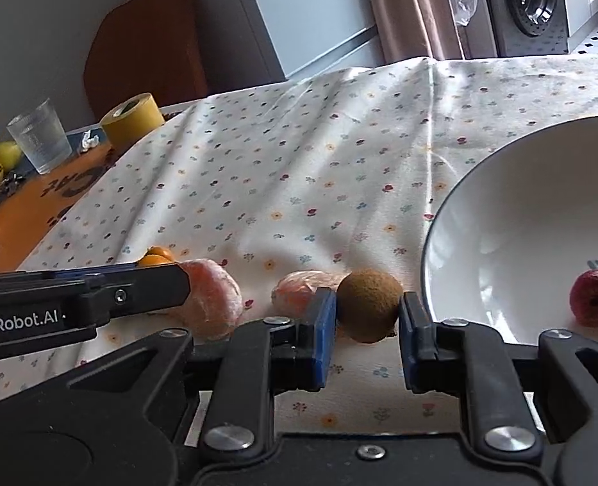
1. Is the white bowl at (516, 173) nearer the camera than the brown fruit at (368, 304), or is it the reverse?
The brown fruit
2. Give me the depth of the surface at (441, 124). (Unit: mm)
About 368 millimetres
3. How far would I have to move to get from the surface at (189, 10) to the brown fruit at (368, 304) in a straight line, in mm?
About 1117 millimetres
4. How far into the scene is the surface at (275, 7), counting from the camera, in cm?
About 97.3 centimetres
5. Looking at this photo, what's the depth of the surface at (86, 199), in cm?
About 49.6 centimetres
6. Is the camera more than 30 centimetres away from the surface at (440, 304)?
No
